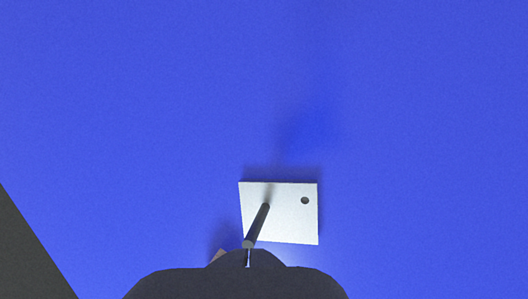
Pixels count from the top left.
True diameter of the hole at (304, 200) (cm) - 0.8 cm
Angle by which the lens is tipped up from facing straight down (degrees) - 21 degrees
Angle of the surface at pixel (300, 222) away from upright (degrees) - 90 degrees
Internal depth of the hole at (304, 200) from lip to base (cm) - 0.7 cm
